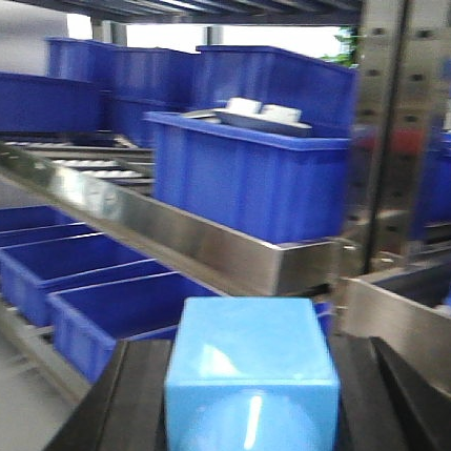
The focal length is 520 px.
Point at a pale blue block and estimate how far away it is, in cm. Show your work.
Position in the image: (252, 390)
Endpoints: (165, 401), (339, 401)
Size in the image = 339 − 165 = 174 px
Physical size ≈ 3.1 cm
Distance from the camera = focal length × physical size / size in the image = 520 × 3.1 / 174 = 9.3 cm
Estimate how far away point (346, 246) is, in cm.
77.0
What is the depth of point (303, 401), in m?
0.09
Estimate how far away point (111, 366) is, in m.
0.10
